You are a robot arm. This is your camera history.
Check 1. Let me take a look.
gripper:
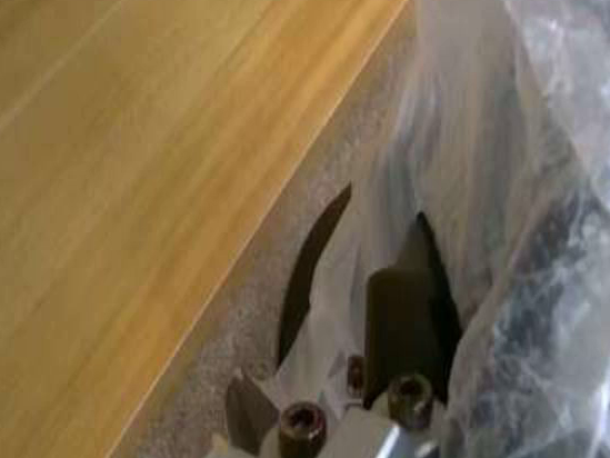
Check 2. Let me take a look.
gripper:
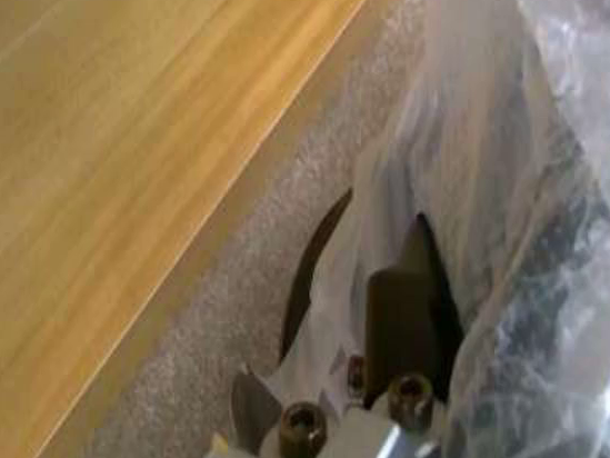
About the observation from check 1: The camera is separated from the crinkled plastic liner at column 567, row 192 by 8.5 cm.
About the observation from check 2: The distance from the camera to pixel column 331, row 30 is 37.6 cm.
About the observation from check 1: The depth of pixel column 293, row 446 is 9.8 cm.
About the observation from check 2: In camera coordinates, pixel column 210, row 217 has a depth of 32.7 cm.
